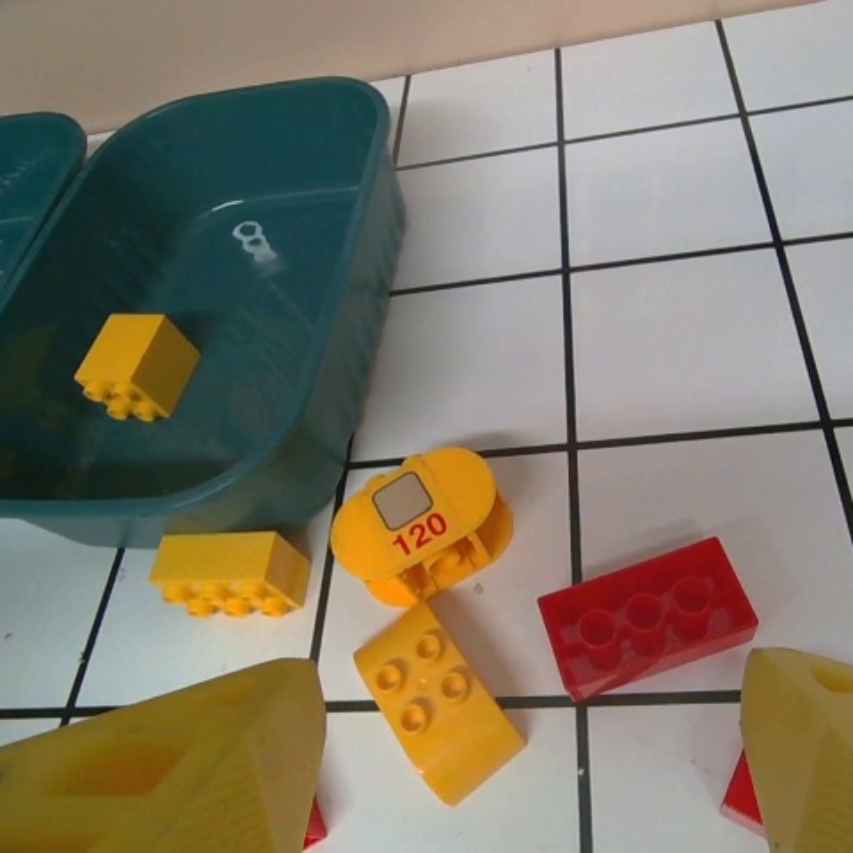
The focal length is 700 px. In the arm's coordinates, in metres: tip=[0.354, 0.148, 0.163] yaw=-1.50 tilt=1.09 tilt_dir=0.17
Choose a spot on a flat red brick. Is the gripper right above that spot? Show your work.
Flat red brick: at (647, 613)
Going straight down, the gripper lands at: (622, 826)
Offset right in the image ≈ 0.016 m
Offset up in the image ≈ 0.058 m
Image right, in the arm's axes = (cos(yaw), sin(yaw)) = (cos(-1.50), sin(-1.50)) = (0.071, -0.997)
Image up, in the arm's axes = (-sin(yaw), cos(yaw)) = (0.997, 0.071)
Move = offset right × image right + offset up × image up = 0.016 × (0.071, -0.997) + 0.058 × (0.997, 0.071) = (0.059, -0.012) m
Target = tip + move = (0.354, 0.148) + (0.059, -0.012) = (0.413, 0.136) m
Length of the move = √(0.059² + (-0.012)²) = 0.060 m
Lined up (within 0.02 m)? 0.060 ≥ 0.02, so no
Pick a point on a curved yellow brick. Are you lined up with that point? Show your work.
Curved yellow brick: at (434, 695)
Going straight down, the gripper lands at: (622, 826)
Offset right in the image ≈ -0.056 m
Offset up in the image ≈ 0.037 m
Image right, in the arm's axes = (cos(yaw), sin(yaw)) = (cos(-1.50), sin(-1.50)) = (0.071, -0.997)
Image up, in the arm's axes = (-sin(yaw), cos(yaw)) = (0.997, 0.071)
Move = offset right × image right + offset up × image up = -0.056 × (0.071, -0.997) + 0.037 × (0.997, 0.071) = (0.033, 0.058) m
Target = tip + move = (0.354, 0.148) + (0.033, 0.058) = (0.387, 0.206) m
Length of the move = √(0.033² + 0.058²) = 0.067 m
Lined up (within 0.02 m)? 0.067 ≥ 0.02, so no
